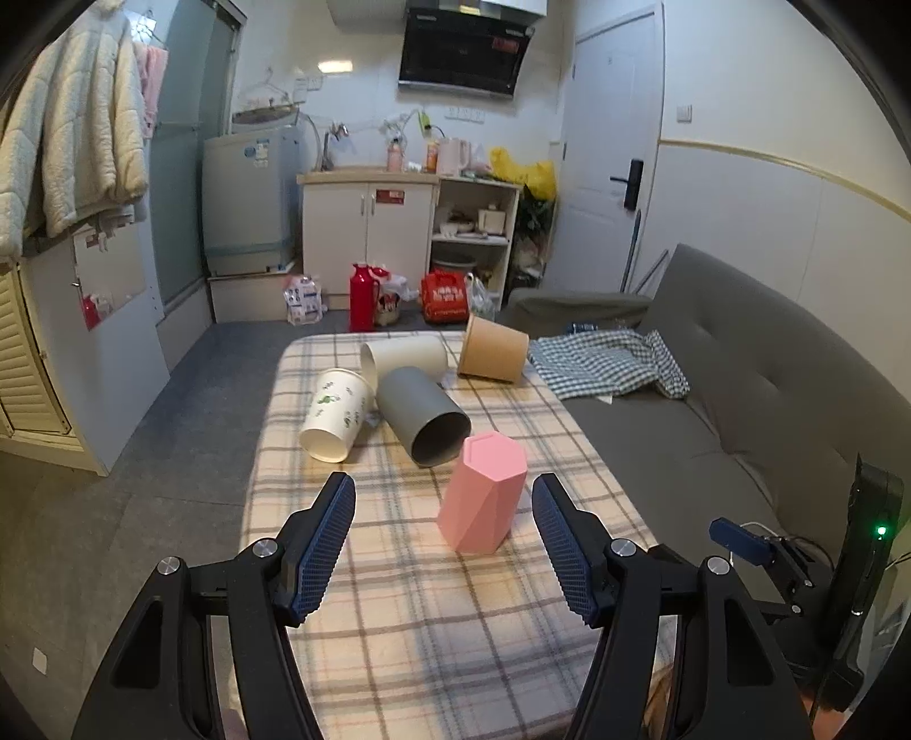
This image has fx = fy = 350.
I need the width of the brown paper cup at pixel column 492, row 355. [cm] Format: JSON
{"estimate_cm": 9.0}
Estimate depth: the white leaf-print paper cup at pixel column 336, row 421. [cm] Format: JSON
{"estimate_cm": 33.0}
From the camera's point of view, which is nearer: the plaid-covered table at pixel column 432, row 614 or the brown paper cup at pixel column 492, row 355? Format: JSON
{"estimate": "plaid-covered table"}
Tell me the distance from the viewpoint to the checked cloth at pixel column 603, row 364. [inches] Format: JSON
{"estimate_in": 37.3}
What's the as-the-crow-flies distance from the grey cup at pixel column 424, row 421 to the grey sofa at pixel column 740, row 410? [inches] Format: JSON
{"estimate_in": 36.0}
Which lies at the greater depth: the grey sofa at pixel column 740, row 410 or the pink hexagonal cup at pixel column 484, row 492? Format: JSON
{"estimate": "grey sofa"}
